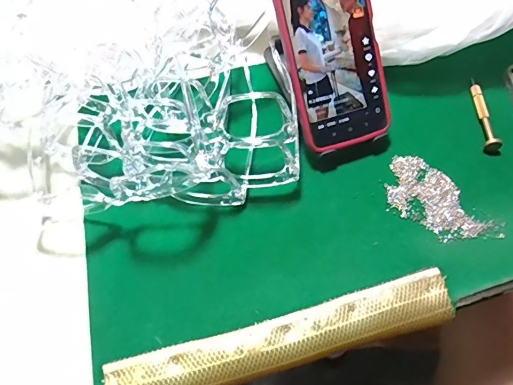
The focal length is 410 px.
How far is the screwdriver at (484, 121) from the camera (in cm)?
40.4
